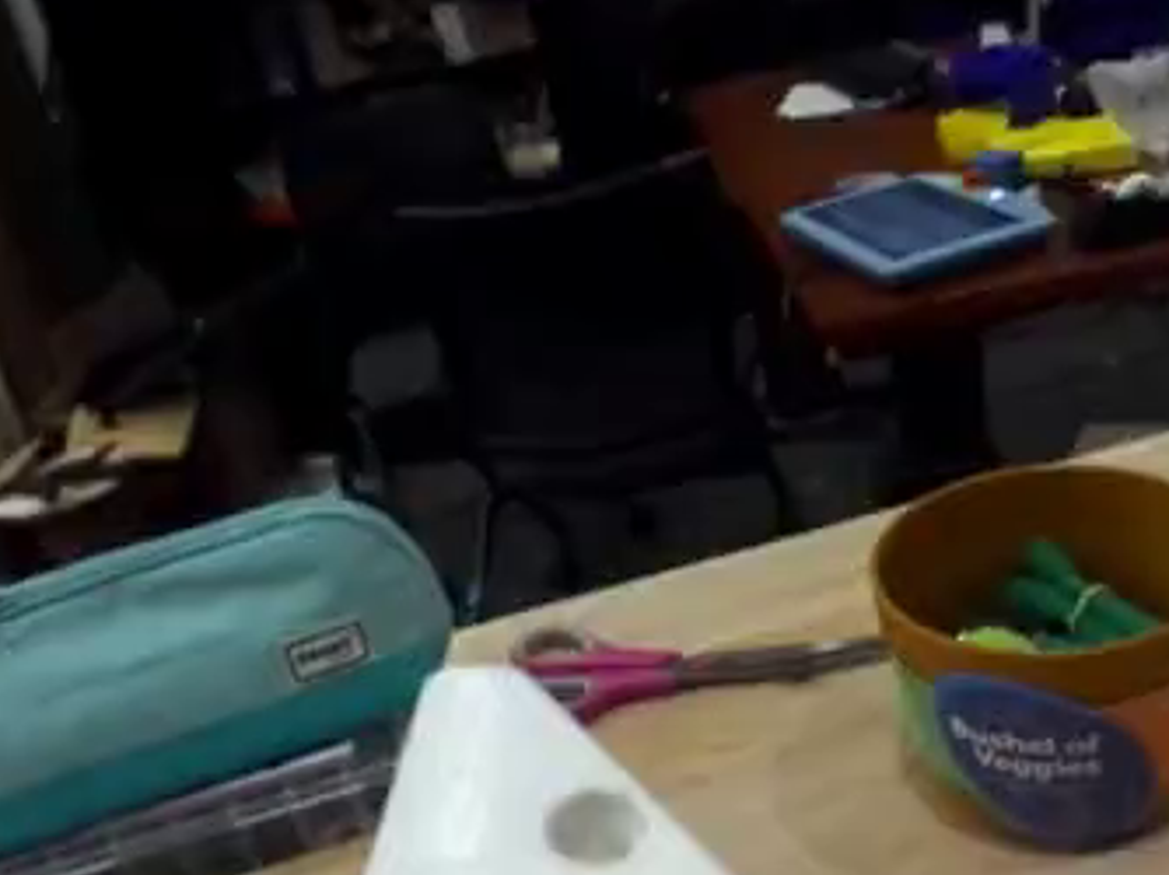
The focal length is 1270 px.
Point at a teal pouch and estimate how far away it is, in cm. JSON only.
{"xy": [71, 694], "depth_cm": 52.0}
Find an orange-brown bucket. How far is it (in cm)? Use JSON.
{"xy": [1058, 740], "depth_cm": 44.5}
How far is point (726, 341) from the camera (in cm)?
191.7
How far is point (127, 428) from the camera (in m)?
3.033
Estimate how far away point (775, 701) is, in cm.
59.5
